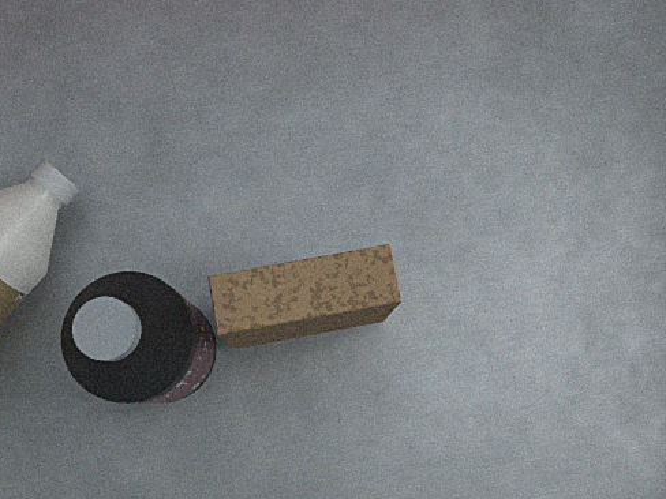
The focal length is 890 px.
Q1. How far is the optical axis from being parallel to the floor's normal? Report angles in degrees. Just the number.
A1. 10

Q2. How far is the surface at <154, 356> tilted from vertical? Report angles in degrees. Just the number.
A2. 32

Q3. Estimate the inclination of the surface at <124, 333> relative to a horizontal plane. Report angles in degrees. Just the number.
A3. 0

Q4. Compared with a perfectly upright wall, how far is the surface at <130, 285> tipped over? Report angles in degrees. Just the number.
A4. 32

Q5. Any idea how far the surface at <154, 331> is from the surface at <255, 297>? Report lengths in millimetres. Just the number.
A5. 57

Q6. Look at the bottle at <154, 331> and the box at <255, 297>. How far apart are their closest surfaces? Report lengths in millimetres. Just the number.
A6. 12

